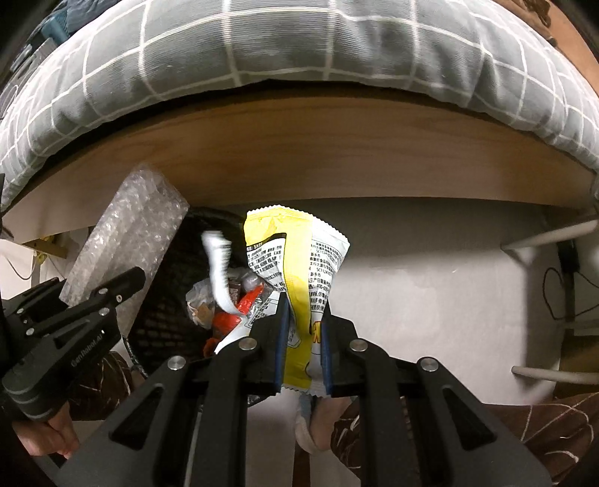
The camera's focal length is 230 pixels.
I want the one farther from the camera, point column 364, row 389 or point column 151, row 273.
point column 151, row 273

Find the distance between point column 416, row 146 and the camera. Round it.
18 cm

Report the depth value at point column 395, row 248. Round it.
53 cm

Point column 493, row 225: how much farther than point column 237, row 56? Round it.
46 cm

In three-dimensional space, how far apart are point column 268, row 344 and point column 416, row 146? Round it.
20 cm

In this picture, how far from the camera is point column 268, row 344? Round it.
8 cm

